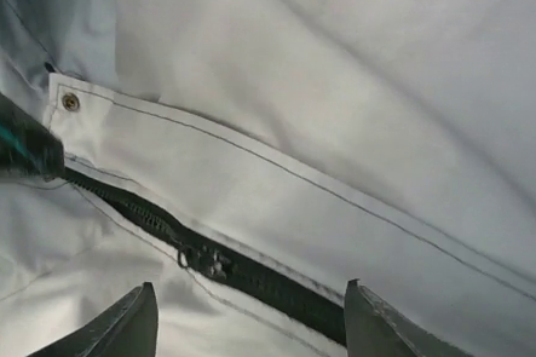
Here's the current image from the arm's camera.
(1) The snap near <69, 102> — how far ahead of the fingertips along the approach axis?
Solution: ~18.9 cm.
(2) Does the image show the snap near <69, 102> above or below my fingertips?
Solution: Above.
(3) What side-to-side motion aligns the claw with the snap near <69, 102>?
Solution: Left by 11.5 cm.
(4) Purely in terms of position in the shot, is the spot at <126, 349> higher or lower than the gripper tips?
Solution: Lower.
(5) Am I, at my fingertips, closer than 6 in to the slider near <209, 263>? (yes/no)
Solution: Yes.
